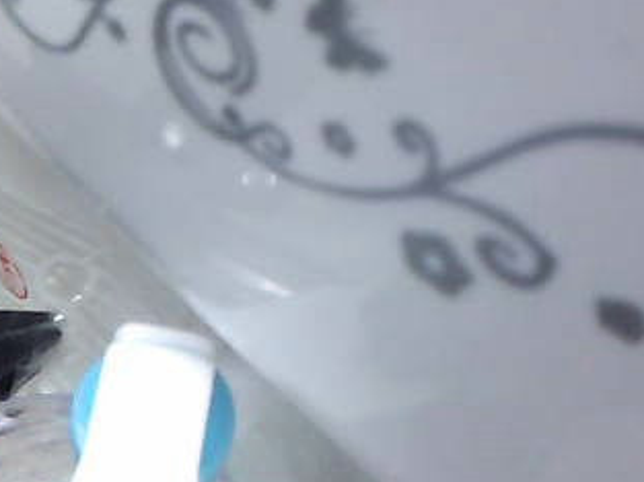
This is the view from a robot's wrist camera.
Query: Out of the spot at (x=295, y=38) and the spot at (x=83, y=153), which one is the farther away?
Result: The spot at (x=83, y=153), I'd say.
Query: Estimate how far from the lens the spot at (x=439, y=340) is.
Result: Estimated at 0.081 m.
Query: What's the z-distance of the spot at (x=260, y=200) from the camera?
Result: Depth: 0.087 m.
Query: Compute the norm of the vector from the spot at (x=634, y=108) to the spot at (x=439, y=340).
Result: About 0.031 m apart.
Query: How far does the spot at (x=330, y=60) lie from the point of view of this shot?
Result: Depth: 0.071 m.
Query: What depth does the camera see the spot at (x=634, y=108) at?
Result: That's 0.057 m.
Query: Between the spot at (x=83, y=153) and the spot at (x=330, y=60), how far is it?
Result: ~0.045 m
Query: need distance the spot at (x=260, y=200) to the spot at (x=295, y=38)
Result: Around 0.020 m, point to point.
